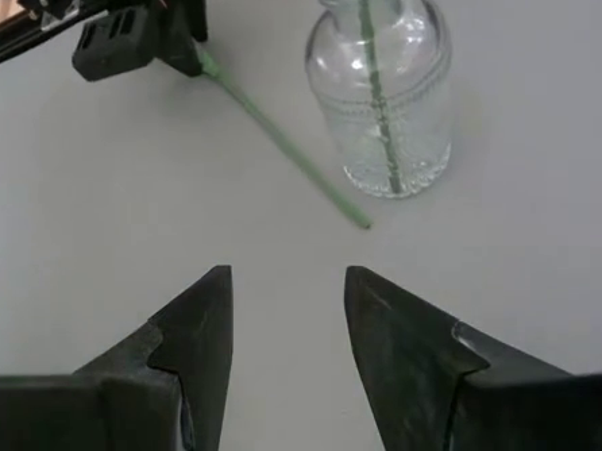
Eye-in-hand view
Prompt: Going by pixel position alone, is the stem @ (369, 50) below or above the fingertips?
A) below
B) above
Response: B) above

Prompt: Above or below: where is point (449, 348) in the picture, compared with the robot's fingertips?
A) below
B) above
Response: A) below

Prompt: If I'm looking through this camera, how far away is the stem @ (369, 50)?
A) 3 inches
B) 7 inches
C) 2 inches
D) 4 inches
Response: B) 7 inches

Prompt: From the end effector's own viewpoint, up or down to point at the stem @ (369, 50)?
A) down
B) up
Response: B) up

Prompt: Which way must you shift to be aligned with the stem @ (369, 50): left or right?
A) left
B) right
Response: B) right

